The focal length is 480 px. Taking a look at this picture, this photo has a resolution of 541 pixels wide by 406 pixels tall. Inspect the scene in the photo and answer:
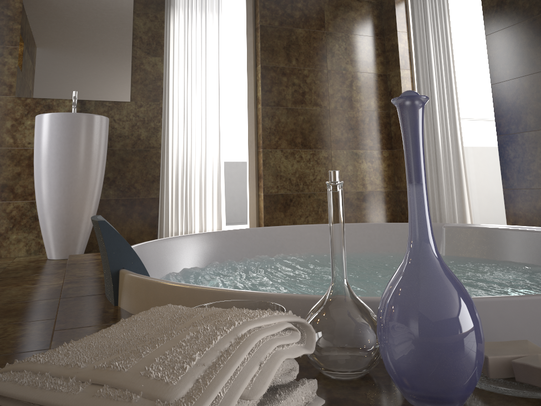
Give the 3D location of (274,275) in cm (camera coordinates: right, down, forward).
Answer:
(1, 26, 189)

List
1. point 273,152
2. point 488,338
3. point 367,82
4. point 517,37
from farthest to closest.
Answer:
point 367,82
point 273,152
point 517,37
point 488,338

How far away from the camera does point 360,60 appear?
425 cm

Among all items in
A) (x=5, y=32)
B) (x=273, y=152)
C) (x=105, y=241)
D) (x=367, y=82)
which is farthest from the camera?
(x=367, y=82)

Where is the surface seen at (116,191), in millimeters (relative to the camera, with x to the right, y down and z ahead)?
(-1108, -87, 3530)

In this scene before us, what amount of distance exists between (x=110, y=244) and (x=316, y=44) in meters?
3.29

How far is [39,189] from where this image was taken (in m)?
3.05

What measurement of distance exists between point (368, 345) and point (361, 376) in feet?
0.19

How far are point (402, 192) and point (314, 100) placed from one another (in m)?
1.12

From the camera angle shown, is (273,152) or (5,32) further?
(273,152)

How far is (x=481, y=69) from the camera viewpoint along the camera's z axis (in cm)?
408

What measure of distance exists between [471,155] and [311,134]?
1.40 m

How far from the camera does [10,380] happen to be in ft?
1.72

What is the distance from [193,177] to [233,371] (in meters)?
3.27

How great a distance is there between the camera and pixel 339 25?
417 cm

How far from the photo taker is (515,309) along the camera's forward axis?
0.87 meters

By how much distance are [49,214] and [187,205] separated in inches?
37.9

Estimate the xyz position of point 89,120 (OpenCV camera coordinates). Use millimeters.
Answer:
(-1165, -519, 3045)

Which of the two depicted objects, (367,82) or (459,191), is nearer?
(459,191)

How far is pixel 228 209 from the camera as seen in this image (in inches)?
256

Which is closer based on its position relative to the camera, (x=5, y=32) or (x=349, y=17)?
(x=5, y=32)

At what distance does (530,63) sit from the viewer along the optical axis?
2.93 metres

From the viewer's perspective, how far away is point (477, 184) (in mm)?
4146
